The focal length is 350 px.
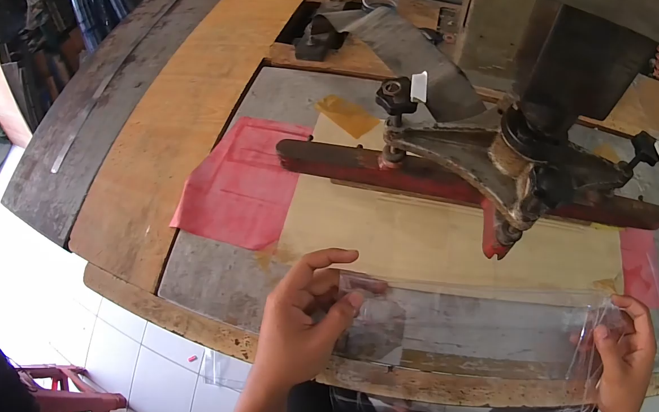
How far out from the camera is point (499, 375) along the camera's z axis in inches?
12.30

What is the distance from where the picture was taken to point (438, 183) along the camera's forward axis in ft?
1.128

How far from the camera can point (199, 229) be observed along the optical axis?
0.423 m

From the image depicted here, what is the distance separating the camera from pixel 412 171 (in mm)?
341

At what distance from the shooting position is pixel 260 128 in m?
0.484

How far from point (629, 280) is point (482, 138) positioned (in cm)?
31.3

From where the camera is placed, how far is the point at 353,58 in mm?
533

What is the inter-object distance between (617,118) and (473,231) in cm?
41.1

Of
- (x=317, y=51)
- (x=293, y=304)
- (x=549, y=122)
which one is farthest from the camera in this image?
(x=317, y=51)

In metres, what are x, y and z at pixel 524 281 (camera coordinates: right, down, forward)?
(0.220, 0.092, 0.350)

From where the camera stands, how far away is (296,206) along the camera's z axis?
1.400 feet

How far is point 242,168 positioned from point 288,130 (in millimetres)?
84

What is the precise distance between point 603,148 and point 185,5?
96.6 centimetres

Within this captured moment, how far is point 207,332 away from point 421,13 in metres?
0.642

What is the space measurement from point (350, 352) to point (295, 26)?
578mm

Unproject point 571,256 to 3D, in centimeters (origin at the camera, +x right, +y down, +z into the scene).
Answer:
(29.3, 6.9, 35.1)

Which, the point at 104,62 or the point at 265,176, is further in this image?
the point at 104,62

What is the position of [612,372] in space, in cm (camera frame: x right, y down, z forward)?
(27.6, 18.4, 23.8)

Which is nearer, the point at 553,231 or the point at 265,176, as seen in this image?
the point at 553,231

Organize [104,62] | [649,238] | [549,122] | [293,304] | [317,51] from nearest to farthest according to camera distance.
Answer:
[549,122] < [293,304] < [649,238] < [317,51] < [104,62]

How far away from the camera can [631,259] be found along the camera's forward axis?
0.336 metres

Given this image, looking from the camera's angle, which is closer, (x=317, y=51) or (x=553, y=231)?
(x=553, y=231)

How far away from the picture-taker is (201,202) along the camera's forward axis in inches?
17.29
